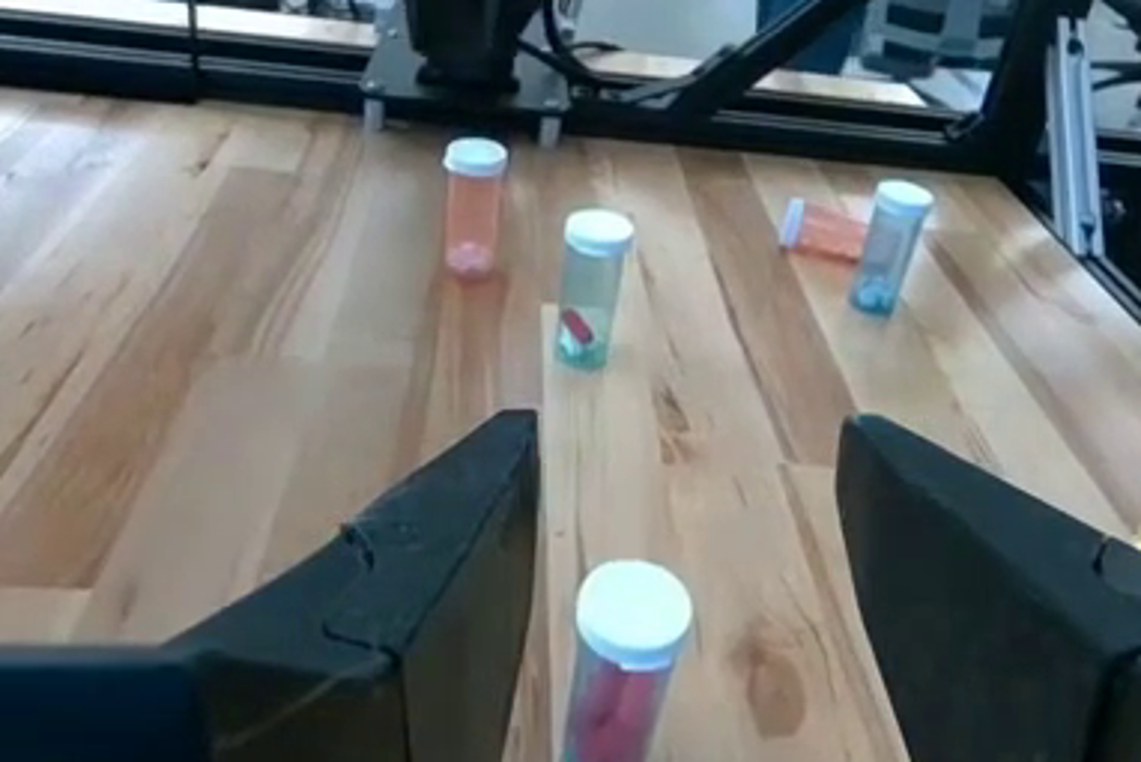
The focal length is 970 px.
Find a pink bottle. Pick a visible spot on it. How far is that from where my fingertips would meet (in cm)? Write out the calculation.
Where the fingertips would meet: pixel (708, 461), depth ≈ 11.0 cm
Pink bottle: pixel (622, 667), depth ≈ 21.6 cm
Forward = object depth − fingertip depth = 21.6 − 11.0 = 10.6 cm
Right of the fingertips ≈ -0.9 cm
Down from the fingertips ≈ 6.5 cm
Distance = √(forward² + right² + down²) = √(10.6² + (-0.9)² + 6.5²) = 12.5 cm
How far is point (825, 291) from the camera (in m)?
0.490
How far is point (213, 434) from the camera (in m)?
0.337
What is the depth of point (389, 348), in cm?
39.6
